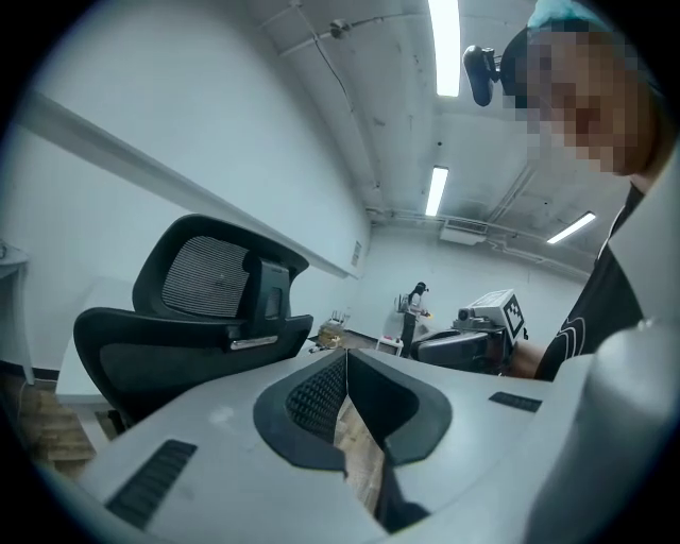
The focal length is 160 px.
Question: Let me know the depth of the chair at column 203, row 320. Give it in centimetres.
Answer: 18.3 centimetres

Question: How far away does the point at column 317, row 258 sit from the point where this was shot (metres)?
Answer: 2.305 metres

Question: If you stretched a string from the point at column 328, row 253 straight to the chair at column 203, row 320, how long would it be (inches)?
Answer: 89.7 inches

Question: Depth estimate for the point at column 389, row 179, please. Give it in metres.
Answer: 2.597 metres

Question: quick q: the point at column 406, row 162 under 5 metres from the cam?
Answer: yes

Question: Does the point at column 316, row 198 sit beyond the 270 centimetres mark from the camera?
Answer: no

